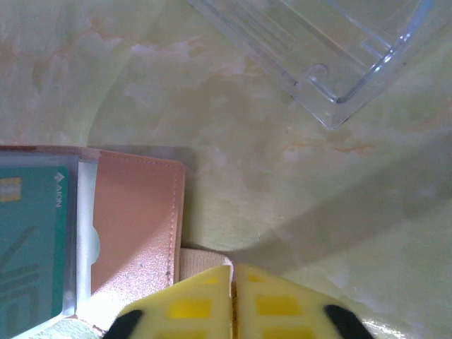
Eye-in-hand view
Question: Does the end effector need a leftward or rightward shift to align with the pale strap?
Answer: left

Question: How far across, left or right, is the credit card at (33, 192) from the jaws? In inches, please.
Answer: left: 3.7 inches

Question: How far must you still advance to be level with the pale strap? In inches, please.
Answer: 1.1 inches

Question: Along the approach axis only, how far from the fingertips to the credit card? In inches, please.
Answer: 1.7 inches

